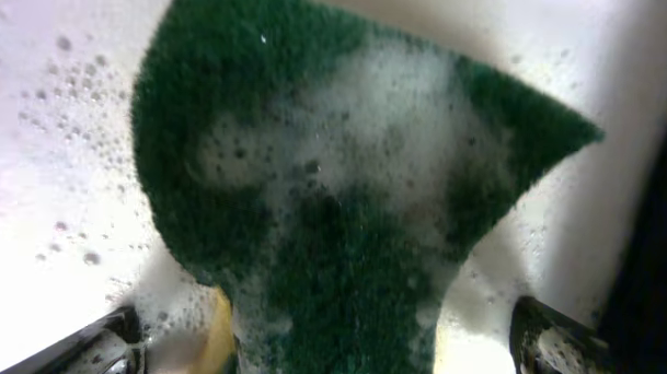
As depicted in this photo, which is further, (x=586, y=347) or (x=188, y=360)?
(x=188, y=360)

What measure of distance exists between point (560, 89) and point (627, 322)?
0.207 ft

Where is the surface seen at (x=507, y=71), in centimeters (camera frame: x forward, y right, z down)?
(7.9, 3.9, -2.6)

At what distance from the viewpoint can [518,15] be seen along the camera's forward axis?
7.6 cm

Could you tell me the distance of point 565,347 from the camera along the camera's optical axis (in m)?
0.072

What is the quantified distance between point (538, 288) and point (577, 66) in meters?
0.055

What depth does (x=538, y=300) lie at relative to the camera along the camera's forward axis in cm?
9.2

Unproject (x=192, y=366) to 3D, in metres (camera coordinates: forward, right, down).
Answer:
(0.091, -0.037, 0.047)

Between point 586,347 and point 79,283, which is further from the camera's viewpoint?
point 79,283

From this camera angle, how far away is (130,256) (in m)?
0.085

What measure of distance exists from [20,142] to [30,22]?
1.01 inches

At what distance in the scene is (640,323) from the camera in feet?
0.293

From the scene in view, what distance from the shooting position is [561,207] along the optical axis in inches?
3.39

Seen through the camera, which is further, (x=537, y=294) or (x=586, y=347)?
(x=537, y=294)

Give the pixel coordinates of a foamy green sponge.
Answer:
(333,213)

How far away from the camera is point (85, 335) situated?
72mm

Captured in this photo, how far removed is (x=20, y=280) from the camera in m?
0.087

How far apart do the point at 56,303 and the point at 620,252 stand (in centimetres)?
14.3
